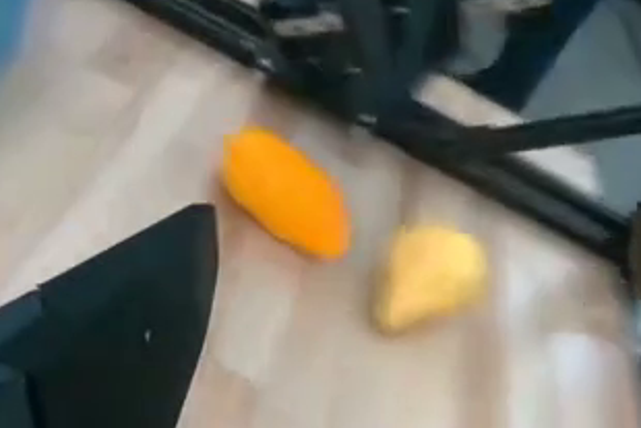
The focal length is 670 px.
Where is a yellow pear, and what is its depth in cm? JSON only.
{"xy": [435, 276], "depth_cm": 47.9}
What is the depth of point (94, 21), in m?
0.57
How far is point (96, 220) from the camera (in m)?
0.43
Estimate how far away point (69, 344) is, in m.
0.06
